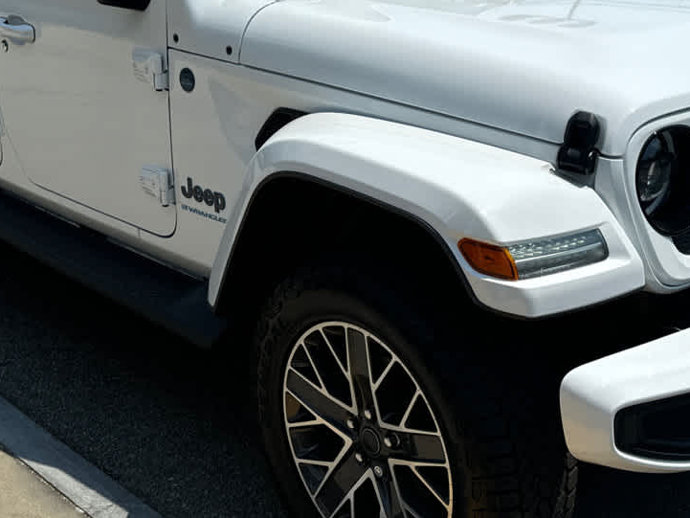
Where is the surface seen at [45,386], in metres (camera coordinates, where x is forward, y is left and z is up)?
(4.42, 1.08, -0.46)

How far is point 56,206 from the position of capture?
4242 millimetres

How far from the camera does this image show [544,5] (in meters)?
3.28

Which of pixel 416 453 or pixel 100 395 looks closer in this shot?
pixel 416 453

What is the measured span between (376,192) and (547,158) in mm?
383

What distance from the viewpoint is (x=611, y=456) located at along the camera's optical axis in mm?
2368

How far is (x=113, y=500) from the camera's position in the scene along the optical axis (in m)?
3.61

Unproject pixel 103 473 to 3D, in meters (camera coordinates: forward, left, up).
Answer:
(3.79, 0.74, -0.66)

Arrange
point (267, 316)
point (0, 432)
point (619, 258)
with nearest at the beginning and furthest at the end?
1. point (619, 258)
2. point (267, 316)
3. point (0, 432)

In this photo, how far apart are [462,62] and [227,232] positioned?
30.1 inches

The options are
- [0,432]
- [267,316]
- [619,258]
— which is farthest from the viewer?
[0,432]

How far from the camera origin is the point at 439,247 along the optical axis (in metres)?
2.60

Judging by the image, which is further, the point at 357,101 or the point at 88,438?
the point at 88,438

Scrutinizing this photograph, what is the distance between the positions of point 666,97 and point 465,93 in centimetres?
46

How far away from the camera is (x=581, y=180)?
2537 millimetres

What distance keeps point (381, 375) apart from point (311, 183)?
1.61ft

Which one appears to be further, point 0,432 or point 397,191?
point 0,432

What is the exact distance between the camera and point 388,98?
2.88m

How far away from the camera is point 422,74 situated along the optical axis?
9.27ft

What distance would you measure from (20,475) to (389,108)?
1.75 metres

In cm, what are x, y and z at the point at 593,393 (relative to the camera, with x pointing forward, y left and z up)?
(234, -49, -26)

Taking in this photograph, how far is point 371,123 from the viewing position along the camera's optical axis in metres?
2.83

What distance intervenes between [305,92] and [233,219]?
37 centimetres
